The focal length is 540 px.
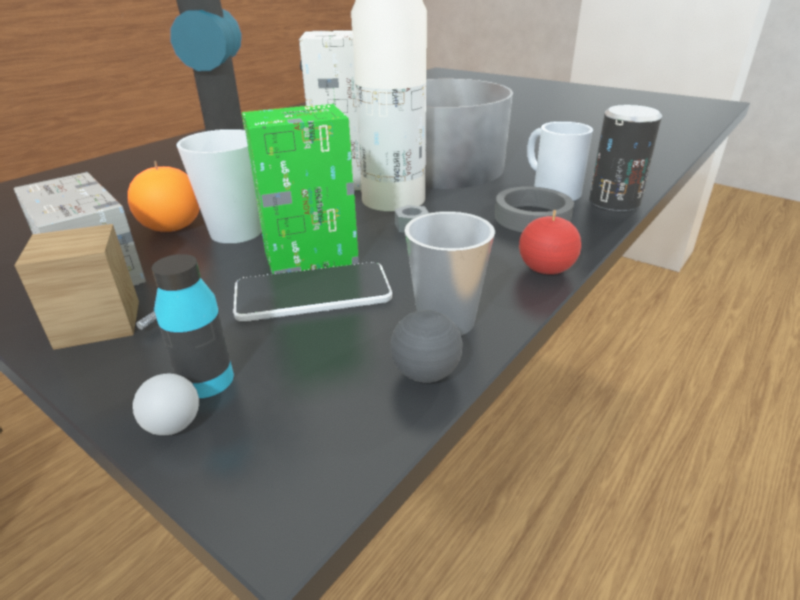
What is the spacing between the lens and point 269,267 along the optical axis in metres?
0.594

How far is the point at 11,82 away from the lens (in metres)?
2.517

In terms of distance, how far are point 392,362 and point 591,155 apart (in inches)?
24.75

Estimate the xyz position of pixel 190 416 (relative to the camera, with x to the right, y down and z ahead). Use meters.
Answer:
(-0.147, 0.082, 0.377)

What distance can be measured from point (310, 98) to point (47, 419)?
1.422 m

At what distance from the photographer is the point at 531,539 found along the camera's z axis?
4.079 feet

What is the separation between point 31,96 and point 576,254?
2.979m

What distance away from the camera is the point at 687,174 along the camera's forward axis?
0.845 meters

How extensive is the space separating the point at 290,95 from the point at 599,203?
3.342 metres

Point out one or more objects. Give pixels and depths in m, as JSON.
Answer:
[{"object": "cup", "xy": [449, 269], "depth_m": 0.432}, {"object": "can", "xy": [624, 157], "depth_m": 0.661}]

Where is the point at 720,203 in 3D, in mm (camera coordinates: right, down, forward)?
(1706, -514, 2866)

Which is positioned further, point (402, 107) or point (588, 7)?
point (588, 7)

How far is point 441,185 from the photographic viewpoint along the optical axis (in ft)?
2.563

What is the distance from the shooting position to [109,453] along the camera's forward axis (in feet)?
1.225

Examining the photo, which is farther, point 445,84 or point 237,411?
point 445,84

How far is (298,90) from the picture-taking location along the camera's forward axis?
366.9cm

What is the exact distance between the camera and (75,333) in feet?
1.552

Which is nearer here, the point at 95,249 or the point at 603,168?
the point at 95,249
